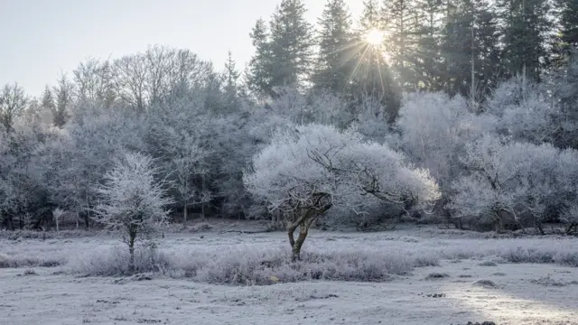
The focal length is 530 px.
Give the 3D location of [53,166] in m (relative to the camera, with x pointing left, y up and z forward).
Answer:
(24.18, -0.42, 54.66)

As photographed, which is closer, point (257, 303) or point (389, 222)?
point (257, 303)

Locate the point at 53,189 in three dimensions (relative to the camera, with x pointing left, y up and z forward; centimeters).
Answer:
(2366, -268, 5347)

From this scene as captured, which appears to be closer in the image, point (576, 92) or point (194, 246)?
point (194, 246)

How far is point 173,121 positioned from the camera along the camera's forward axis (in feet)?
192

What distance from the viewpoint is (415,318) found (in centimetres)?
1288

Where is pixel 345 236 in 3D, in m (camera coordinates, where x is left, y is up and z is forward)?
(-4.67, -6.09, 44.03)

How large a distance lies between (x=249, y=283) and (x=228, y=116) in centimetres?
4275

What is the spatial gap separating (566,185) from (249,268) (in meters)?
32.4

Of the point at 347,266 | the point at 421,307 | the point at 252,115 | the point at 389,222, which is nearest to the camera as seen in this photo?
the point at 421,307

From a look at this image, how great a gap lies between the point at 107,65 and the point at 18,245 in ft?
116

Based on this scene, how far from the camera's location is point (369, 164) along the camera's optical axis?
2736cm

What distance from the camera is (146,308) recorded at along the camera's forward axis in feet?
50.2

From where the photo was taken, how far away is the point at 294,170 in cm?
2622

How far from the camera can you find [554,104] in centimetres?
5297

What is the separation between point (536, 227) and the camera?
1703 inches

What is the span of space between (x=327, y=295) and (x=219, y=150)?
141 feet

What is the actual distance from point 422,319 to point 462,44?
5682cm

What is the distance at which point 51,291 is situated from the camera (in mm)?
18812

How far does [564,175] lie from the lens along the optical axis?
142 ft

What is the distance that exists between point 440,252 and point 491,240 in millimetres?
9434

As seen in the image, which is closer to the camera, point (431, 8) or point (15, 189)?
point (15, 189)

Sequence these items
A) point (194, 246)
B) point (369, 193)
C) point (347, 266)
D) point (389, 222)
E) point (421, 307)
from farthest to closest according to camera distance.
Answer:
point (389, 222) → point (194, 246) → point (369, 193) → point (347, 266) → point (421, 307)
